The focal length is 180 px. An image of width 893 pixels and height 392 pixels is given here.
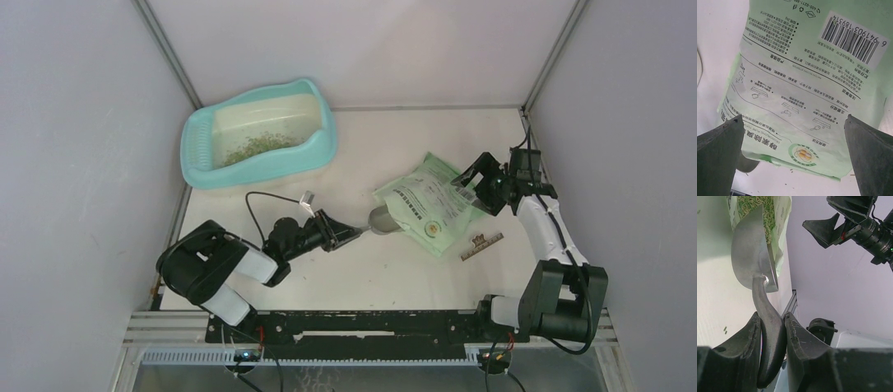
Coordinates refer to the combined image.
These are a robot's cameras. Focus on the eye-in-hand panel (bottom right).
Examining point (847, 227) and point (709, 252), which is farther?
point (847, 227)

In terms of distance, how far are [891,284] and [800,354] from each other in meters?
0.765

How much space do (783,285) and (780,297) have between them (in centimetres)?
6.2

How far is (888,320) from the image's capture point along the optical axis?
780 millimetres

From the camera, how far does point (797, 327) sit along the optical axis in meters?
0.107

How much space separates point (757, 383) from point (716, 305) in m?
0.162

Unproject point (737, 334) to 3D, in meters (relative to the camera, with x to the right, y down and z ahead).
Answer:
(-0.031, 0.022, 0.092)

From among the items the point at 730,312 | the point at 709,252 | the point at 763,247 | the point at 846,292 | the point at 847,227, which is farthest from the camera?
the point at 846,292

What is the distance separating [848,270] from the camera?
28.93 inches

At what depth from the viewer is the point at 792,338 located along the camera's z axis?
91 mm

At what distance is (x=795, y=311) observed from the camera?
760mm

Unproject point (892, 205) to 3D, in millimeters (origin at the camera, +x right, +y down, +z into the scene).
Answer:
(331, -302, 633)

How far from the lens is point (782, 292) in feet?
1.890

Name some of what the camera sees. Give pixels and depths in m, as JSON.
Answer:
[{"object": "scoop", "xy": [749, 257], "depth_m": 0.160}]

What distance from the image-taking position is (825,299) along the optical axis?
79.6 centimetres

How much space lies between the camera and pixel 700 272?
0.653ft

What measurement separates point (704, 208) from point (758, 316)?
175mm
